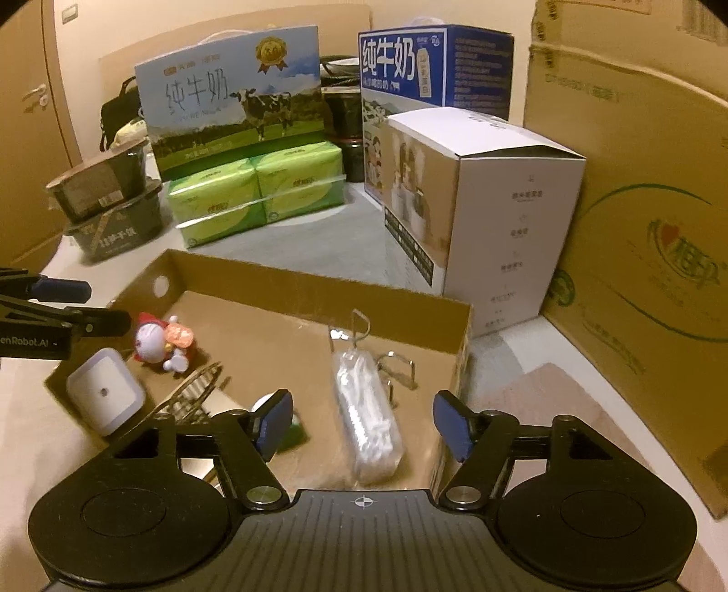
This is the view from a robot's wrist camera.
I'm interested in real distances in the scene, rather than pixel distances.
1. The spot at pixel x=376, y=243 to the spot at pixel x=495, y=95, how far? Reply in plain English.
The estimated distance from the spot at pixel x=495, y=95 to the spot at pixel x=376, y=243 is 9.6 inches.
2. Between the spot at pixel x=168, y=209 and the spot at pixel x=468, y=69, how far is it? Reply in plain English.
The segment joining the spot at pixel x=468, y=69 and the spot at pixel x=168, y=209 has a length of 22.8 inches.
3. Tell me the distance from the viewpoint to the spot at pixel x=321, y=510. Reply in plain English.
Measured from the camera, the spot at pixel x=321, y=510 is 2.1 inches away.
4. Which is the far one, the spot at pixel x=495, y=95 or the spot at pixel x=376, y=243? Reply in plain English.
Checking the spot at pixel x=495, y=95 against the spot at pixel x=376, y=243, the farther from the camera turns out to be the spot at pixel x=376, y=243.
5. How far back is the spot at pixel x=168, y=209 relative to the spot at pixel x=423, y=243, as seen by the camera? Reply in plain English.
The offset in depth of the spot at pixel x=168, y=209 relative to the spot at pixel x=423, y=243 is 11.9 inches.
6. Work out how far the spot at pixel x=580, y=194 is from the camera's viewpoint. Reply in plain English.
The camera sees the spot at pixel x=580, y=194 at a depth of 9.5 inches.
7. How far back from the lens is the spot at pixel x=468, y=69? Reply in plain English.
Looking through the camera, the spot at pixel x=468, y=69 is about 10.3 inches away.
